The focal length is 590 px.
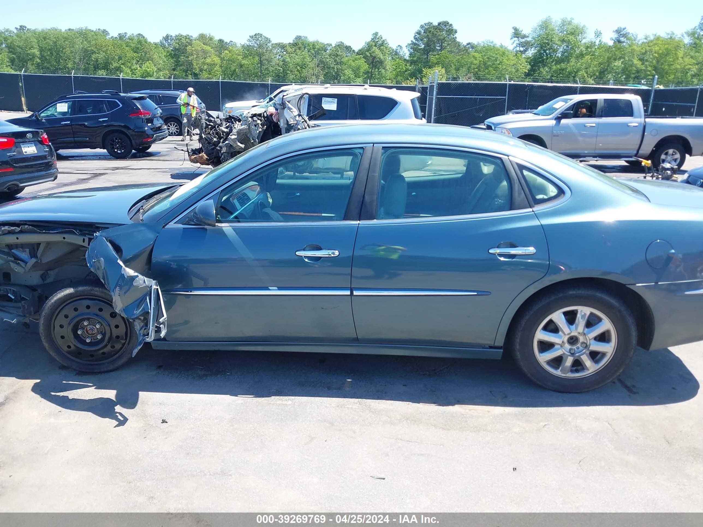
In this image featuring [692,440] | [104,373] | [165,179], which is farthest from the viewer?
[165,179]

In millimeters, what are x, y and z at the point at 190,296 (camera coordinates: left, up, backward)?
(1045, -216, -3842)

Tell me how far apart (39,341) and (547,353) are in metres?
3.88

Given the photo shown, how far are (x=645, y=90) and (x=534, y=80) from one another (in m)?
24.3

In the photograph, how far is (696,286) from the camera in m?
3.65

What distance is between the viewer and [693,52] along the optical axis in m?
56.7

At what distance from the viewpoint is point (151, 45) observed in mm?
72062

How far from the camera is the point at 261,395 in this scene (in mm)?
3916

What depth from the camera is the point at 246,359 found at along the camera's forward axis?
4414 mm

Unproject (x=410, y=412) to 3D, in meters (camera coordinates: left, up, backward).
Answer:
(-0.37, -0.93, -3.72)

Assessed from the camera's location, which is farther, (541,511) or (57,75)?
(57,75)

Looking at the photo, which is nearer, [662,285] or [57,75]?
[662,285]

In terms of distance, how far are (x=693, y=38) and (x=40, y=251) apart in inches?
2887

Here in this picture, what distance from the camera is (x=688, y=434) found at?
11.4ft

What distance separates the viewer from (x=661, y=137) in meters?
13.9

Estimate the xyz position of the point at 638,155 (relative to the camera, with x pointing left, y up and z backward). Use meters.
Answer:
(-6.86, 2.59, -14.20)

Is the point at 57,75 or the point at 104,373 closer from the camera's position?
the point at 104,373

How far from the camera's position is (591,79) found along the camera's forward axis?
173 feet

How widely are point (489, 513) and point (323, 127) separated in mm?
2789

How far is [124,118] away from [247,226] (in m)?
14.0

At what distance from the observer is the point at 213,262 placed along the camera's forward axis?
3768 mm

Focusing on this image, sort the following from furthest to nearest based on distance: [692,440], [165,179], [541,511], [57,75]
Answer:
1. [57,75]
2. [165,179]
3. [692,440]
4. [541,511]

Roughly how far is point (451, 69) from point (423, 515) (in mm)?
55917
